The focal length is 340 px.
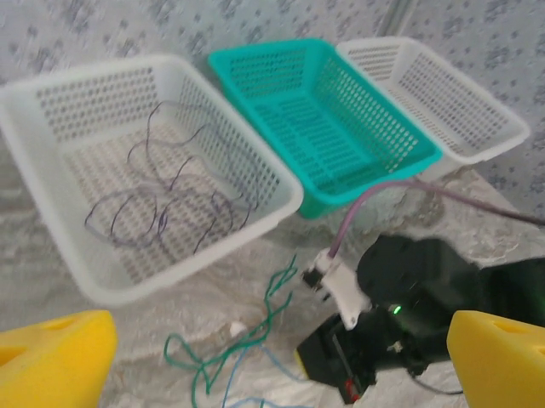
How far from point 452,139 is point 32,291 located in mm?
794

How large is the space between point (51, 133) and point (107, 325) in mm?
498

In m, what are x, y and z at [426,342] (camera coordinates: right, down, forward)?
(0.121, 0.112, 0.269)

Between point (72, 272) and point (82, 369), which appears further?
point (72, 272)

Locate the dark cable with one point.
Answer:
[162, 205]

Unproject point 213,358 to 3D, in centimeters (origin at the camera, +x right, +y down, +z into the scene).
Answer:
(-7.3, 17.7, 38.2)

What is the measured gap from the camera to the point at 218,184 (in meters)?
0.520

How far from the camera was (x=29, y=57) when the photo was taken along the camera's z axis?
1.488 feet

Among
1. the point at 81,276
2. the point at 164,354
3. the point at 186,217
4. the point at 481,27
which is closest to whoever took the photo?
the point at 81,276

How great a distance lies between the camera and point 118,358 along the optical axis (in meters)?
0.363

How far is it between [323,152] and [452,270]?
0.422 metres

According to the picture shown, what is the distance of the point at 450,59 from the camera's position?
2.374 feet

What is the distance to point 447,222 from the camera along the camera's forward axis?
584 millimetres

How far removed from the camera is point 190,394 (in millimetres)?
356

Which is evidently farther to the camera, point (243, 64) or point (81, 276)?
point (243, 64)

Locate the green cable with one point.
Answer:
(247, 341)

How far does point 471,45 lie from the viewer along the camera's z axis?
0.681 m

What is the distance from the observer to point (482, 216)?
0.611m
